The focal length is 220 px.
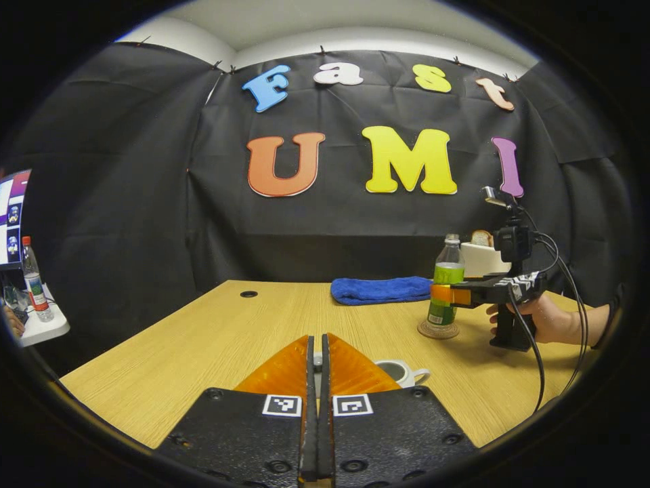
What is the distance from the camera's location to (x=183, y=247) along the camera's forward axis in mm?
739

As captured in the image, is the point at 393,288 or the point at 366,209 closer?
the point at 393,288

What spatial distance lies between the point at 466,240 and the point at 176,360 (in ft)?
2.931

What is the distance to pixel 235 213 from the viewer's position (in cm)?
77.0

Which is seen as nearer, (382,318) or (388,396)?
(388,396)

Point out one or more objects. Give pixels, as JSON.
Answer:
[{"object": "teapot", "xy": [401, 371]}]

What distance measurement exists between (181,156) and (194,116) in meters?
0.271

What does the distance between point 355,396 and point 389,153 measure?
80.8cm

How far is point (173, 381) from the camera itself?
0.173m

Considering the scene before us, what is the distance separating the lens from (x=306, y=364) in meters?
0.102

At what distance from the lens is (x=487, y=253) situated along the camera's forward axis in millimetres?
493

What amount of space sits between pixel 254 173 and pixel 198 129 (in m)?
0.436

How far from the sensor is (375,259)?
2.366ft

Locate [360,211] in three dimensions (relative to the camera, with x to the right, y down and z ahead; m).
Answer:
(0.123, -0.125, 0.724)

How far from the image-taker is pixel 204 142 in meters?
0.752

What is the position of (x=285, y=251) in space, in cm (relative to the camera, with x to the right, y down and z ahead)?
(-14.2, 3.2, 75.9)

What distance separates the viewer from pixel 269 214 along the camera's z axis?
30.05 inches

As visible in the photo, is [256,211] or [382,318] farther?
[256,211]
